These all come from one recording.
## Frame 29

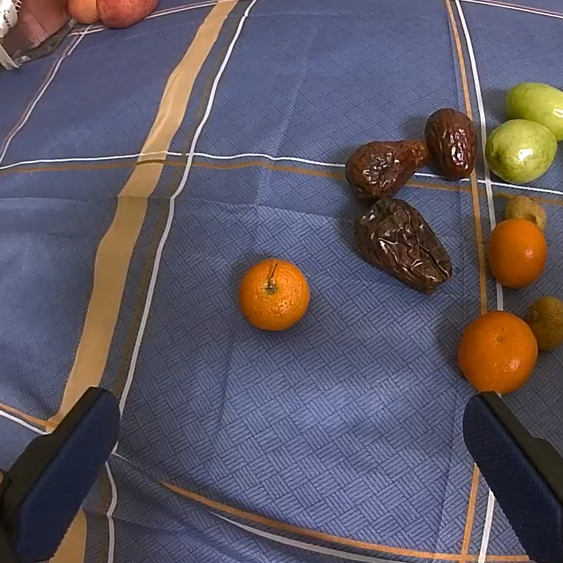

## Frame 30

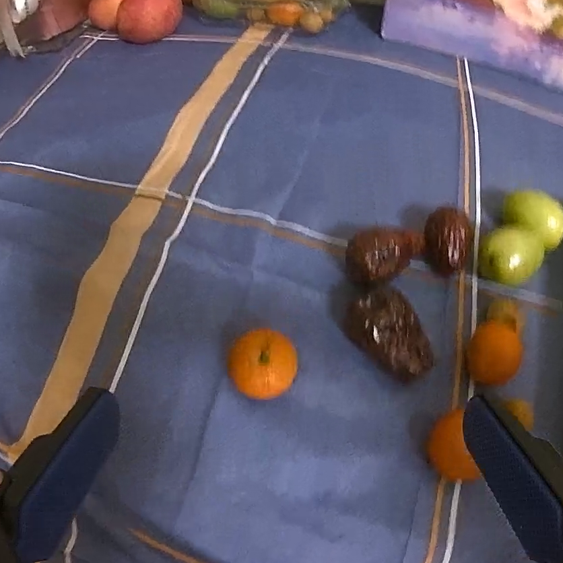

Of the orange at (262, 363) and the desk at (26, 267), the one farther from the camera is the desk.
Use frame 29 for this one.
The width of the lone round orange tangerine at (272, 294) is 3 centimeters.
